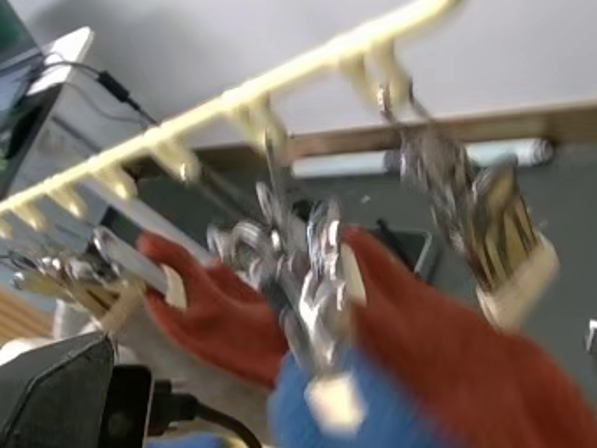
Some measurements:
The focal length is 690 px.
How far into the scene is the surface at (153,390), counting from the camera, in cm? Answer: 23.1
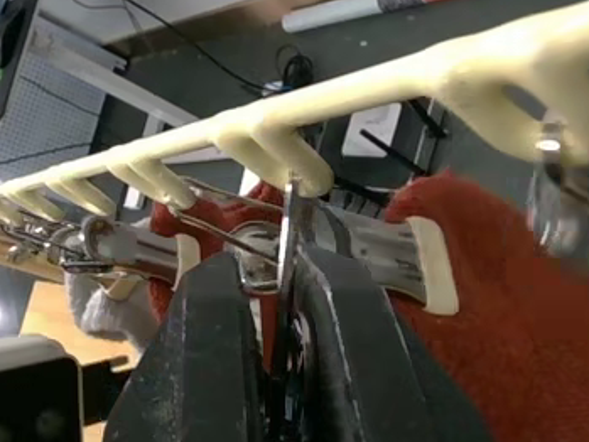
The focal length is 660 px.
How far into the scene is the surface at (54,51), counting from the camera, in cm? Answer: 109.4
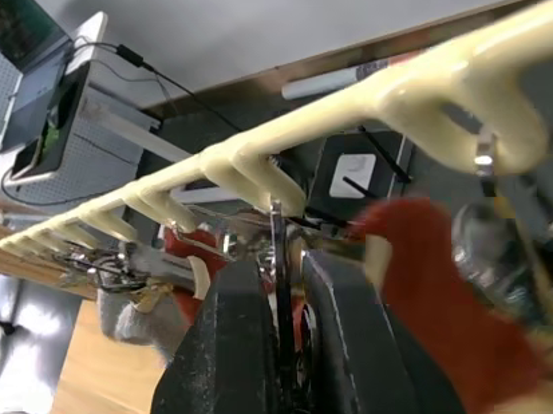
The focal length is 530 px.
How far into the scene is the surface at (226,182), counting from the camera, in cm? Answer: 11.4
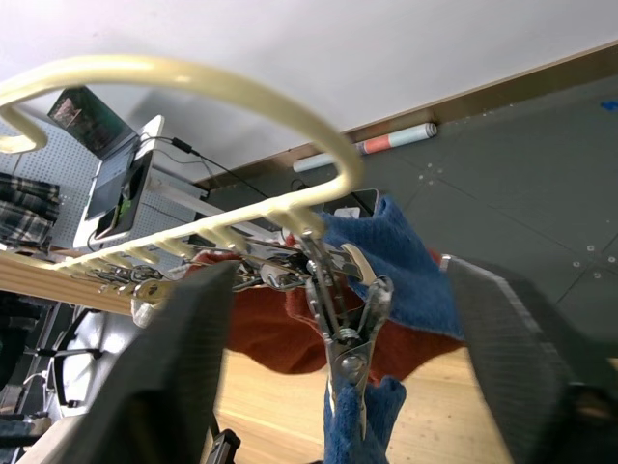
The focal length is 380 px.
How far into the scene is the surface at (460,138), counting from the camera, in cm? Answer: 110.5
